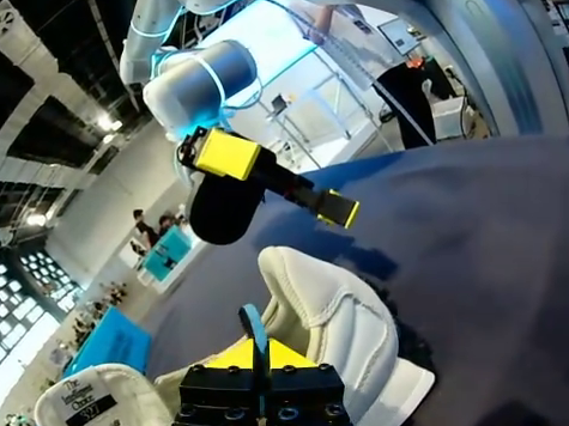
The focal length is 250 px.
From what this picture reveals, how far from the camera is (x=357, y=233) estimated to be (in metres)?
0.30

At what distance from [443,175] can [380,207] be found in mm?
94

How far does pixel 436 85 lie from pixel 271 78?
58.44 inches

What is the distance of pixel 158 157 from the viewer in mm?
5876

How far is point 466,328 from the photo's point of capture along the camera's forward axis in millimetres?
121

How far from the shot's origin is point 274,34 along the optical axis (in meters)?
1.62

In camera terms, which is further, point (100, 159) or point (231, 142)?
point (100, 159)

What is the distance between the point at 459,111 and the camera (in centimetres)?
145.6

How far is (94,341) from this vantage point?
0.35m

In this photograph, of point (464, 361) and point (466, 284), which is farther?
point (466, 284)

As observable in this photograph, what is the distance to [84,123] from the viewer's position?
14.998ft

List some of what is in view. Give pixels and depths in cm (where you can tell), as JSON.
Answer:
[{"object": "insole", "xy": [255, 328]}, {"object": "shoe", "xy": [341, 321], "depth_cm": 10.2}]

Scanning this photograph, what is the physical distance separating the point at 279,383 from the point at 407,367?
0.09m

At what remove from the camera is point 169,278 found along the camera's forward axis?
1343mm

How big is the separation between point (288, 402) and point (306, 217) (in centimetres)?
39.8

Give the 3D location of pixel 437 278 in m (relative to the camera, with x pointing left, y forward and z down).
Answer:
(-0.123, 0.170, 0.047)

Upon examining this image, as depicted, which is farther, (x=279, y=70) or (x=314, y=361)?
(x=279, y=70)

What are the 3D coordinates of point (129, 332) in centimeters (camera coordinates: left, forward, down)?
(38.0, 48.9, 28.6)
